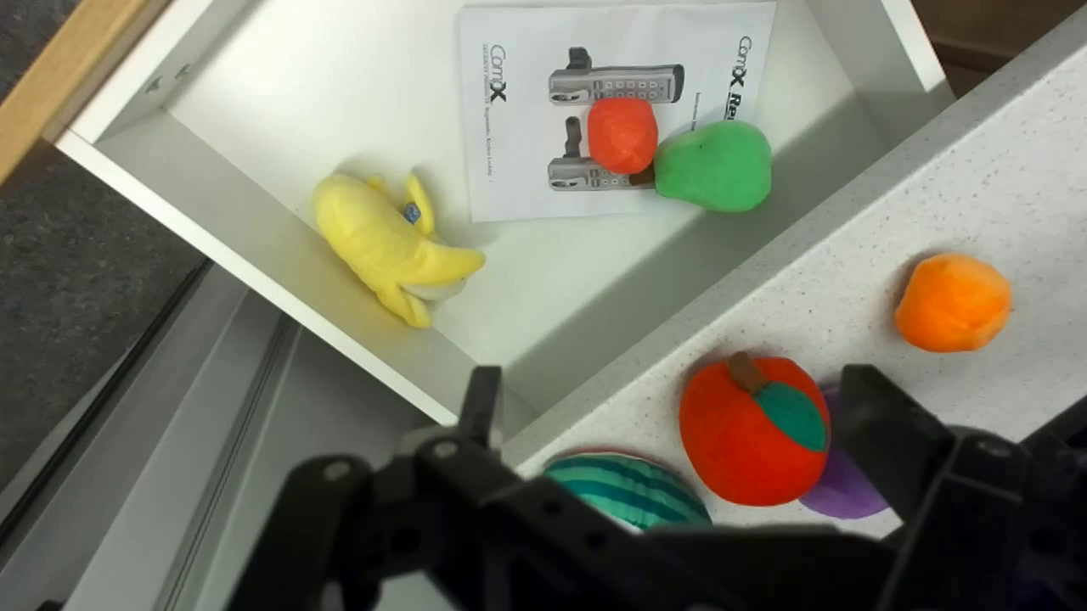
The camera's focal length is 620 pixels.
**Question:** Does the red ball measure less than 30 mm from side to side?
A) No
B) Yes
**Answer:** A)

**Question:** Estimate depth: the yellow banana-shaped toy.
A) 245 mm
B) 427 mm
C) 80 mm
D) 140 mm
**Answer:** B)

